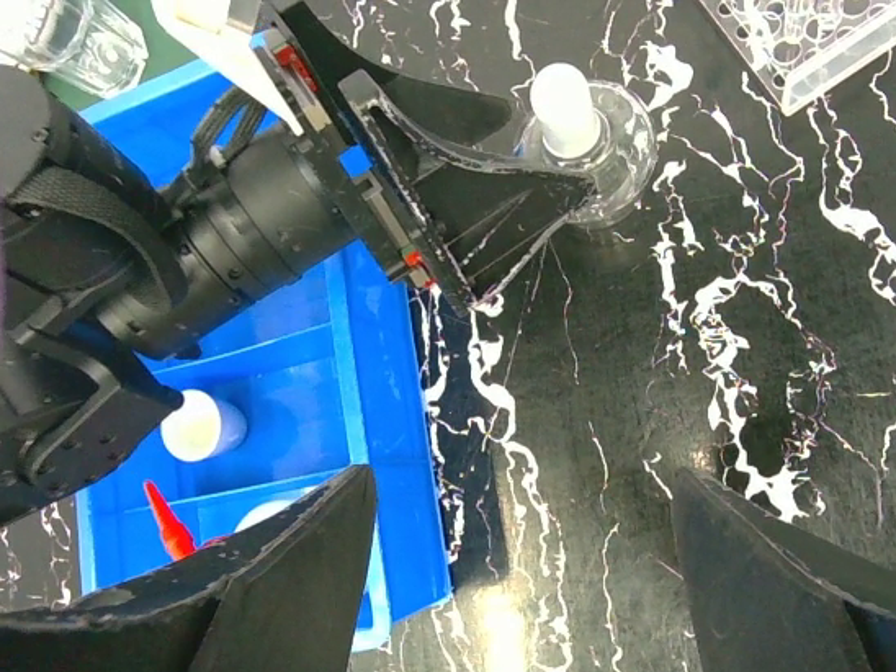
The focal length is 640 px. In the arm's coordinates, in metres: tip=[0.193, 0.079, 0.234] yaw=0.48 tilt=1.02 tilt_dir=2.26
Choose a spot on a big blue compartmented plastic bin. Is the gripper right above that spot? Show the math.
Big blue compartmented plastic bin: pixel (318, 363)
Going straight down, the gripper lands at: (655, 477)
Gap right in the picture: about -0.219 m
Gap up in the picture: about 0.078 m
Picture right, in the arm's axes = (cos(yaw), sin(yaw)) = (cos(0.48), sin(0.48)) = (0.887, 0.462)
Picture up, in the arm's axes = (-sin(yaw), cos(yaw)) = (-0.462, 0.887)
Move = gap right * picture right + gap up * picture up = -0.219 * (0.887, 0.462) + 0.078 * (-0.462, 0.887) = (-0.230, -0.032) m
Goal = tip + move = (0.193, 0.079) + (-0.230, -0.032) = (-0.037, 0.047) m
Length of the move = sqrt((-0.230)^2 + (-0.032)^2) = 0.232 m
Lined up (within 0.02 m)? 0.232 >= 0.02, so no
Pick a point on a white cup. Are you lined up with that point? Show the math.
White cup: pixel (205, 429)
Going straight down, the gripper lands at: (655, 477)
Gap right in the picture: about -0.275 m
Gap up in the picture: about 0.033 m
Picture right, in the arm's axes = (cos(yaw), sin(yaw)) = (cos(0.48), sin(0.48)) = (0.887, 0.462)
Picture up, in the arm's axes = (-sin(yaw), cos(yaw)) = (-0.462, 0.887)
Move = gap right * picture right + gap up * picture up = -0.275 * (0.887, 0.462) + 0.033 * (-0.462, 0.887) = (-0.259, -0.098) m
Goal = tip + move = (0.193, 0.079) + (-0.259, -0.098) = (-0.066, -0.019) m
Length of the move = sqrt((-0.259)^2 + (-0.098)^2) = 0.277 m
Lined up (within 0.02 m)? 0.277 >= 0.02, so no
